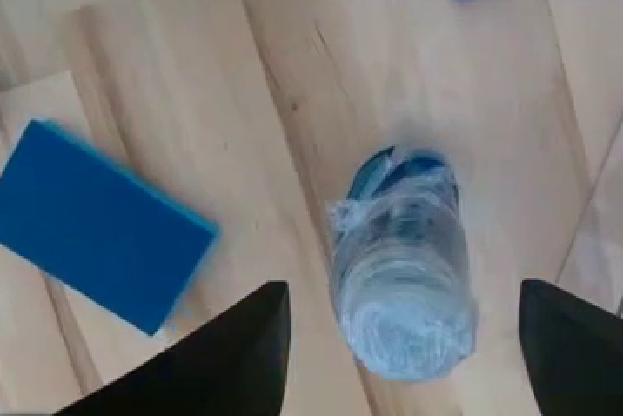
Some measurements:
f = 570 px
Input: Could you work out how far sideways the hand has to go to line up with the sponge at (72, 213)?
A. 15.1cm left
B. 15.1cm right
Output: A
Input: Tell me whether the jaws would still fall short of the sponge at (72, 213) once pushed 6.5cm along their axis.
A. Yes
B. No
Output: A
Input: Measure how far the bottle at (406, 308) is from the gripper's fingertips. [centimeters]
Output: 0.9cm.
